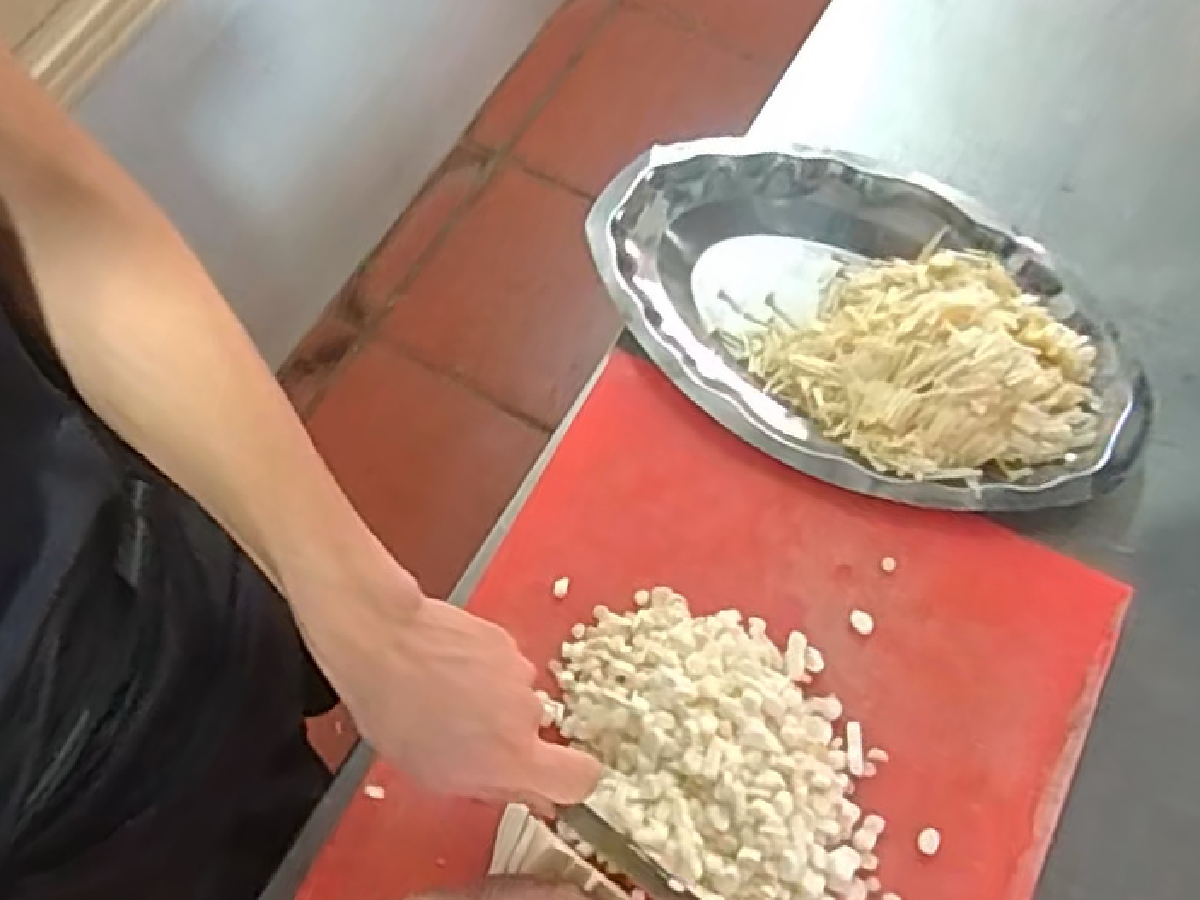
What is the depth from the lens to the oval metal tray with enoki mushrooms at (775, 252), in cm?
67.5
